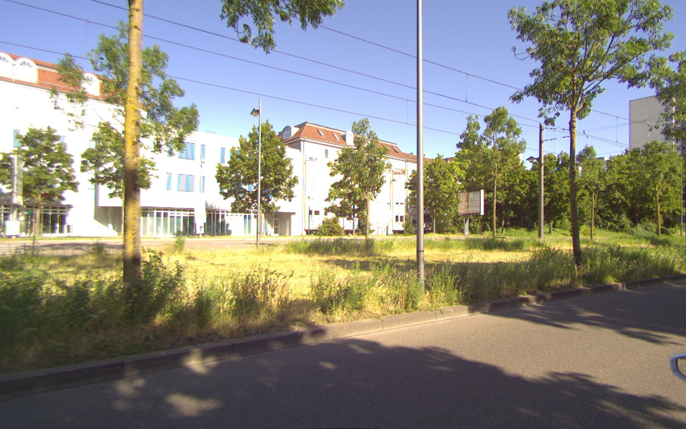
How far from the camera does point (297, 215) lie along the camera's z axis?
46.8 metres

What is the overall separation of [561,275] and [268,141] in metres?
27.6

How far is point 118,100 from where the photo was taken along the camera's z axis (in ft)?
14.3

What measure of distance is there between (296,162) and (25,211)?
27.8 metres

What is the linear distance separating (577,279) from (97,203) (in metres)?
42.3

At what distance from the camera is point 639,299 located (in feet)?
22.6

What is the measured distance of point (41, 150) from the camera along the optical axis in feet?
96.8

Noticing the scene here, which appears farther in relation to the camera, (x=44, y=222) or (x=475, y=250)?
(x=44, y=222)

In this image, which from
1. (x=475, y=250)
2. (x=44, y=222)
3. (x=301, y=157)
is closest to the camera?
(x=475, y=250)

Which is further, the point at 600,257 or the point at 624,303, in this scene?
the point at 600,257

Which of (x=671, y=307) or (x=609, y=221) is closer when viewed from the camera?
(x=671, y=307)

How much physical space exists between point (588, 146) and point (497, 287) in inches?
1050

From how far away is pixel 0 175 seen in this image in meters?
26.6

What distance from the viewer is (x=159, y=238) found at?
12.8 m

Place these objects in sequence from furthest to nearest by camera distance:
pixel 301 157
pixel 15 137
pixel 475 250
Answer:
pixel 301 157 > pixel 15 137 > pixel 475 250

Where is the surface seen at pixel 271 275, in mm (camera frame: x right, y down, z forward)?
(-1717, 1293, 8141)

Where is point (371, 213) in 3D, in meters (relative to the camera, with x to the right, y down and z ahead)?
(4.14, -0.54, 55.80)

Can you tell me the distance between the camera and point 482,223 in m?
47.5

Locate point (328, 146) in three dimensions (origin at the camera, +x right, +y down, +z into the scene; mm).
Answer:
(-2573, -9869, 51387)

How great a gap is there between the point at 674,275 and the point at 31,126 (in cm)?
4171

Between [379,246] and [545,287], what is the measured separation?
31.9ft

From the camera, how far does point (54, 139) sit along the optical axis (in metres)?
34.4

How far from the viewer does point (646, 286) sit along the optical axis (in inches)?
322
